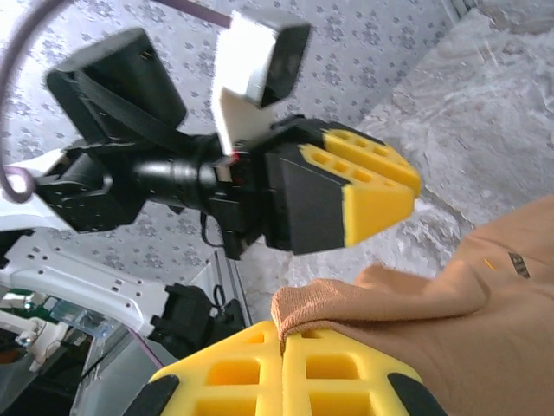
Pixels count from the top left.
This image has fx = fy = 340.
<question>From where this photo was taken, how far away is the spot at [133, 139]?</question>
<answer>213 mm</answer>
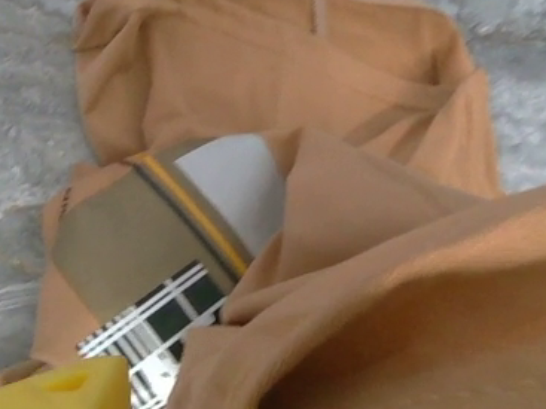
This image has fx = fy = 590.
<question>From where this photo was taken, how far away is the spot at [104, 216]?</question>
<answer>230 mm</answer>
